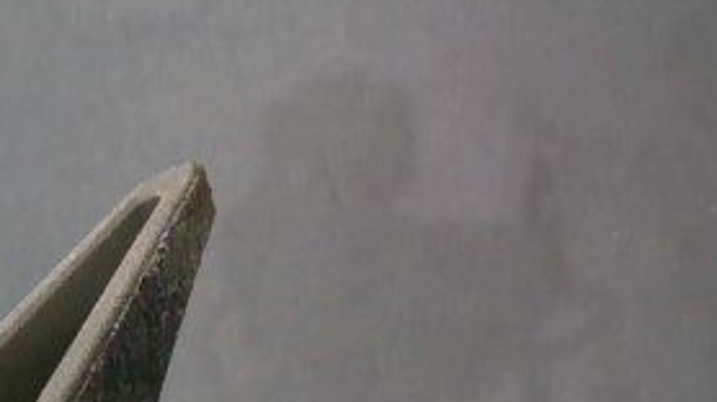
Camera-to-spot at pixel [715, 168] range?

0.318 meters

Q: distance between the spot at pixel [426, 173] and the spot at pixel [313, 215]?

0.047 meters

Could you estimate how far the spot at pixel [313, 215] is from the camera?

0.330 meters

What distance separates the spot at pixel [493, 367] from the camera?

0.305 meters

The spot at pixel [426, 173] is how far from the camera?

0.330 meters

